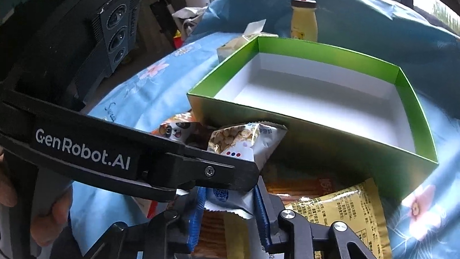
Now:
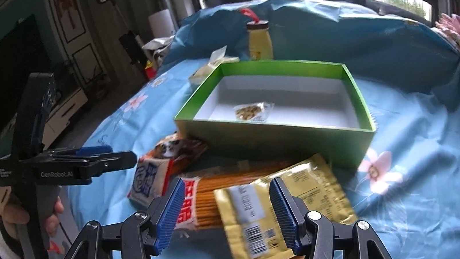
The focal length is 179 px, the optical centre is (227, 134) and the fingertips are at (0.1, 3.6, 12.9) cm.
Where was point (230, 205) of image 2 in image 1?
[243, 237]
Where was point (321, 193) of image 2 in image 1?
[368, 238]
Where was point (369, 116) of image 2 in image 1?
[432, 142]
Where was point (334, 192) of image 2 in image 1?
[380, 237]
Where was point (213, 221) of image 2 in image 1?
[217, 250]
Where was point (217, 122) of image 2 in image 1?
[245, 108]
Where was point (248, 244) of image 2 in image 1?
out of view
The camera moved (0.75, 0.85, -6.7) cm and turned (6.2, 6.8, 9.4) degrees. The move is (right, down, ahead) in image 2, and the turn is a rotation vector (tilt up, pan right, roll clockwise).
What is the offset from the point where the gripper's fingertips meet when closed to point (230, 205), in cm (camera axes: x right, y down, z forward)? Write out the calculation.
Match in image 1: (243, 237)
Lens distortion: too large to triangulate
Estimated depth ≈ 16.5 cm
Right of the camera ≈ 0.3 cm
Down from the camera ≈ 6.8 cm
From the fingertips = (right, down, depth) − fingertips = (0.3, 6.8, 16.5) − (0.1, 3.6, 12.9) = (0.2, 3.2, 3.6) cm
Between the fingers? no
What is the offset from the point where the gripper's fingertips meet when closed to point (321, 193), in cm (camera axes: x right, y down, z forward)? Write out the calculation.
Match in image 1: (368, 238)
Lens distortion: too large to triangulate
Estimated depth ≈ 15.2 cm
Right of the camera ≈ 9.3 cm
Down from the camera ≈ 5.8 cm
From the fingertips = (right, down, depth) − fingertips = (9.3, 5.8, 15.2) − (0.1, 3.6, 12.9) = (9.2, 2.2, 2.3) cm
Between the fingers? no
